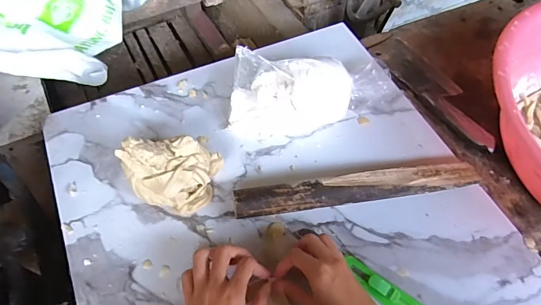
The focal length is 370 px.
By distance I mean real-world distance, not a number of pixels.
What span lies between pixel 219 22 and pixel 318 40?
2.281 feet

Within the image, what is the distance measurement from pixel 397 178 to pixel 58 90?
0.89 metres

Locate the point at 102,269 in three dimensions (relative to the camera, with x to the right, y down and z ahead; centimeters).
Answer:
(-18.8, 13.1, 41.8)

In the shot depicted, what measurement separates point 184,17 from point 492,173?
978 millimetres

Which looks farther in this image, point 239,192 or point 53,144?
point 53,144

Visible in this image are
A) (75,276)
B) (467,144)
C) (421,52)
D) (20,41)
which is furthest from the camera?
(20,41)

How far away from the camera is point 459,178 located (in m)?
0.46

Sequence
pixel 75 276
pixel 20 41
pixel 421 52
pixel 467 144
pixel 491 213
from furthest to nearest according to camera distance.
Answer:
1. pixel 20 41
2. pixel 421 52
3. pixel 467 144
4. pixel 491 213
5. pixel 75 276

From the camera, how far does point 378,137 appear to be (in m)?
0.52

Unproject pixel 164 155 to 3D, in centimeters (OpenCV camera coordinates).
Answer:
(-12.2, 0.3, 43.0)

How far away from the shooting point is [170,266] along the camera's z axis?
16.52 inches

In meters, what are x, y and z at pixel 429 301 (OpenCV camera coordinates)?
(0.176, 0.164, 0.411)

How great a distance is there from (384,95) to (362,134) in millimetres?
77

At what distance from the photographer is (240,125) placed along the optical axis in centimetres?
51.3

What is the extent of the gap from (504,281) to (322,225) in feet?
0.70

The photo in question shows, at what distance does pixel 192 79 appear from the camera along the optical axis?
22.19 inches

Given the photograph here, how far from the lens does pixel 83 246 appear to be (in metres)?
0.43

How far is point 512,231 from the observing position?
0.45 m

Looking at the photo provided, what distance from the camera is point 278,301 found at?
0.40 metres

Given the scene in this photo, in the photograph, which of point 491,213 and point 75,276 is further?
point 491,213

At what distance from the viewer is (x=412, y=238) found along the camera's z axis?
44.4cm

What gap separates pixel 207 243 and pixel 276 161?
0.14m

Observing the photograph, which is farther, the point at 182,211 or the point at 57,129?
the point at 57,129
